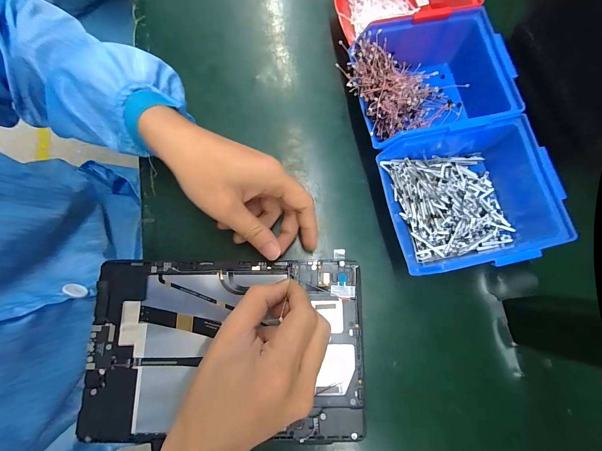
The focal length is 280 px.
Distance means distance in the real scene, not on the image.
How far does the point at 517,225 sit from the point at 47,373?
1.505 ft

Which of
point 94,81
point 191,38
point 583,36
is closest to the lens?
point 94,81

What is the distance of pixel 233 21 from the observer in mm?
353

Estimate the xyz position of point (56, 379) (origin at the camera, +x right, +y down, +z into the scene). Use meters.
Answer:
(-0.212, 0.133, 0.241)

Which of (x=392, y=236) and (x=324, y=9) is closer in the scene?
(x=392, y=236)

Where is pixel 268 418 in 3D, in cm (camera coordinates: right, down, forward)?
(-1.9, 11.4, 16.4)

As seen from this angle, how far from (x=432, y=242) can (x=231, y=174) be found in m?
0.204

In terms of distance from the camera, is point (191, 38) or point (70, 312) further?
point (191, 38)

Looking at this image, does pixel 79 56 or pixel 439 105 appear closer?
pixel 79 56

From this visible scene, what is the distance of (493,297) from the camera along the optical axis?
0.282 m

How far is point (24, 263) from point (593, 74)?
53.4 cm

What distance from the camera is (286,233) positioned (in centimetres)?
27.3

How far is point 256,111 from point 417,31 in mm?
191

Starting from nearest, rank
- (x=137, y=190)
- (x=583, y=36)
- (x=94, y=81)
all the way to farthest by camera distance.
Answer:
(x=94, y=81) → (x=583, y=36) → (x=137, y=190)

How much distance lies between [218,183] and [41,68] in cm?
19.1

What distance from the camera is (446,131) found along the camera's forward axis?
0.248m

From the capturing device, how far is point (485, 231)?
28.8cm

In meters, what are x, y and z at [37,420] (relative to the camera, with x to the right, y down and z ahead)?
(-0.212, 0.157, 0.224)

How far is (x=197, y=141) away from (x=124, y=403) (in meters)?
0.231

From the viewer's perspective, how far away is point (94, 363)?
0.243 m

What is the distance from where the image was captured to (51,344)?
9.49 inches

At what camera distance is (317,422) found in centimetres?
23.6

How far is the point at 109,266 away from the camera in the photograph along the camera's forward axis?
0.856 feet
